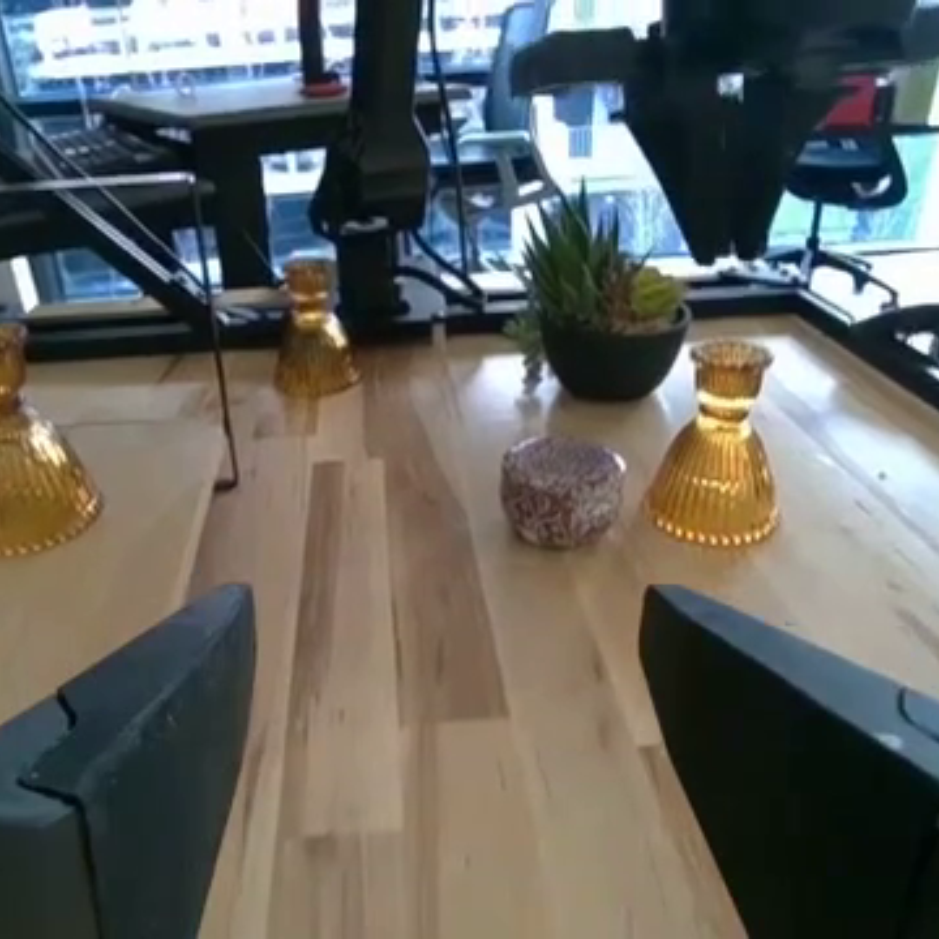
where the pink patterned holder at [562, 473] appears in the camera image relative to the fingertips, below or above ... above
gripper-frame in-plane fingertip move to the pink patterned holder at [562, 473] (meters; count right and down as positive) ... [0.078, 0.095]
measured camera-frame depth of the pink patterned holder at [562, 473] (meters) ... 0.426
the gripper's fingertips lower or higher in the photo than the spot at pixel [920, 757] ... higher
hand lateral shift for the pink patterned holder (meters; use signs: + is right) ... 0.078
